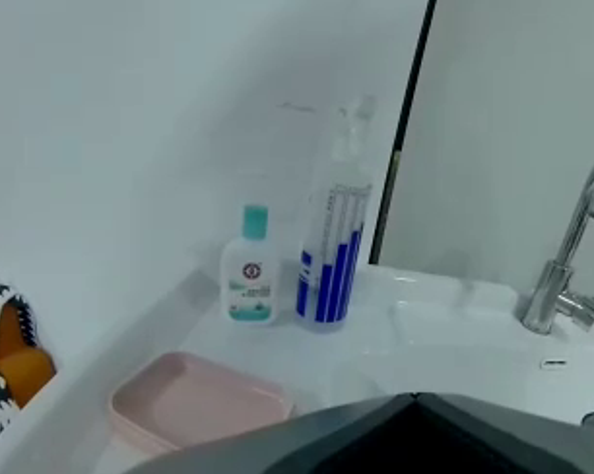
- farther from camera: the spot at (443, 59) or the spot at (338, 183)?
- the spot at (443, 59)
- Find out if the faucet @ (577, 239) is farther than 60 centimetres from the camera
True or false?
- false
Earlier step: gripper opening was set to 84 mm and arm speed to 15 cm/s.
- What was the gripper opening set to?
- The gripper opening was set to 84 mm.
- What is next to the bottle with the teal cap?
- A clear bottle with blue stripes is next to it.
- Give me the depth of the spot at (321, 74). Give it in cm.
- around 35.7 centimetres
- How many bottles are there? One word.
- Two
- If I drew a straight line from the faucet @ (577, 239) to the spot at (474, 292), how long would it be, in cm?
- around 16.8 centimetres
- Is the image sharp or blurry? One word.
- Blurry
